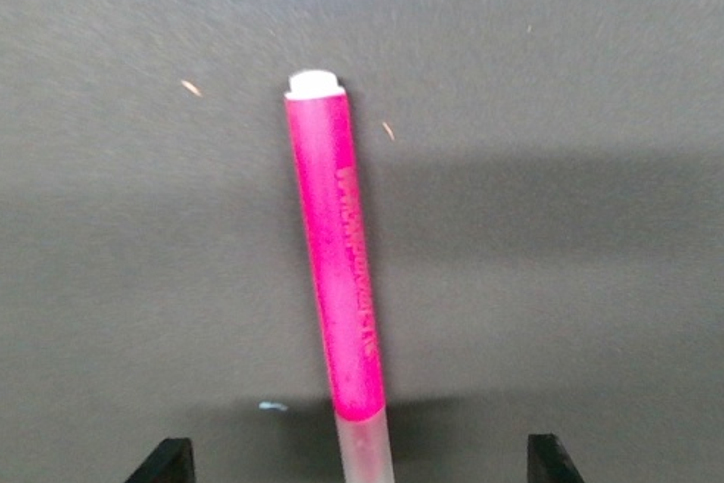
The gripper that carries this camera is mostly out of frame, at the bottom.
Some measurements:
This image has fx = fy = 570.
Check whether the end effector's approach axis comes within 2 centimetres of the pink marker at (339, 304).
No.
